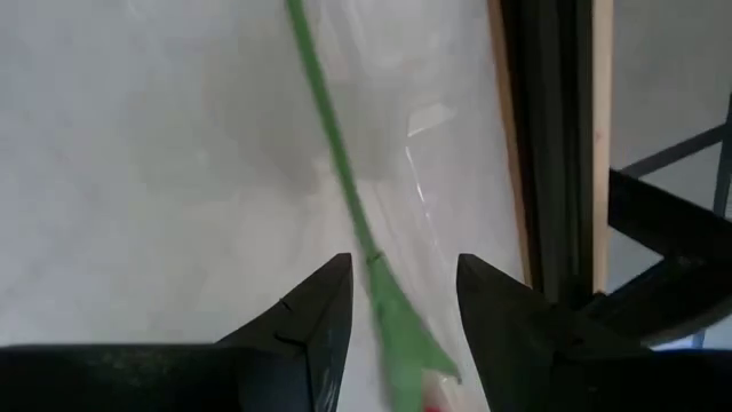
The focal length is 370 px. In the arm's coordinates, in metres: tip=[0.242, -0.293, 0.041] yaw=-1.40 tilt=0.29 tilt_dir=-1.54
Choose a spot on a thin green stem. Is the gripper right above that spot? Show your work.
Thin green stem: pixel (348, 188)
Going straight down, the gripper lands at: (370, 220)
Error right in the image ≈ -0.009 m
Error up in the image ≈ 0.014 m
Image right, in the arm's axes = (cos(yaw), sin(yaw)) = (cos(-1.40), sin(-1.40)) = (0.170, -0.985)
Image up, in the arm's axes = (-sin(yaw), cos(yaw)) = (0.985, 0.170)
Move = error right * image right + error up * image up = -0.009 * (0.170, -0.985) + 0.014 * (0.985, 0.170) = (0.012, 0.011) m
New position = tip + move = (0.242, -0.293) + (0.012, 0.011) = (0.254, -0.282) m
Length of the move = sqrt(0.012^2 + 0.011^2) = 0.016 m
Lined up (within 0.02 m)? 0.016 < 0.02, so yes
